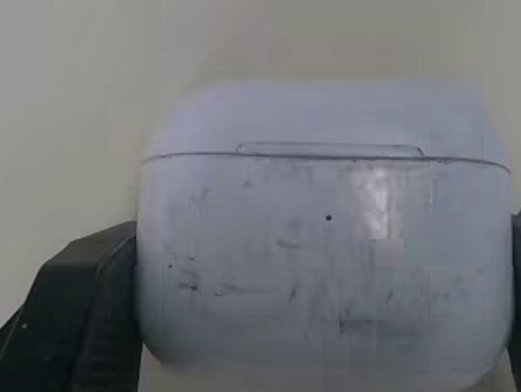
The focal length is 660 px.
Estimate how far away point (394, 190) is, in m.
0.079
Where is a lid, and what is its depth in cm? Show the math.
Location: (271, 118)
Opposite edges: (169, 118), (490, 124)
Span in pixels = sqrt((490 - 169)**2 + (124 - 118)**2) = 321 px
True span ~ 4.3 cm
Distance from the camera = focal length * true span / span in pixels = 660 * 4.3 / 321 = 8.8 cm
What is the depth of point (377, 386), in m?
0.081
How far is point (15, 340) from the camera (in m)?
0.068
